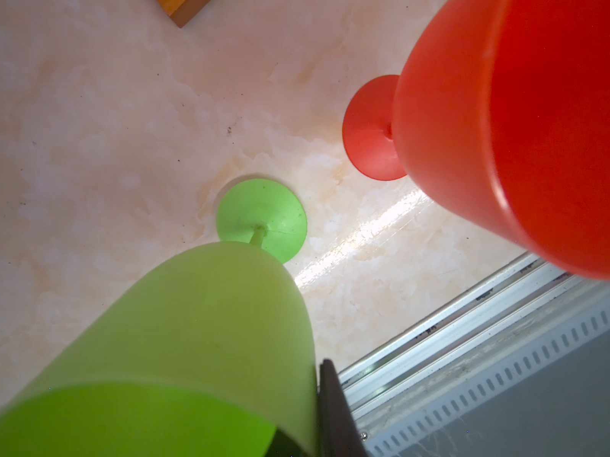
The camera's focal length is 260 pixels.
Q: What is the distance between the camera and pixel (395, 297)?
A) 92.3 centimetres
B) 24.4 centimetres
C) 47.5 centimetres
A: B) 24.4 centimetres
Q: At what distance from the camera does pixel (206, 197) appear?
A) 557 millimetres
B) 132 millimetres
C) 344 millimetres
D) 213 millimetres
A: D) 213 millimetres
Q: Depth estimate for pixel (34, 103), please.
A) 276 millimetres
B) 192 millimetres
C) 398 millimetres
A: B) 192 millimetres
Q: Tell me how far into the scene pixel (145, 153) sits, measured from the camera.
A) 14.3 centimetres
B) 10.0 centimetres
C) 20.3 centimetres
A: C) 20.3 centimetres
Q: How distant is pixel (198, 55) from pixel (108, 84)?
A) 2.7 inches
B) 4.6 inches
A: A) 2.7 inches
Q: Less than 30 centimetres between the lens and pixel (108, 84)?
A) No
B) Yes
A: B) Yes
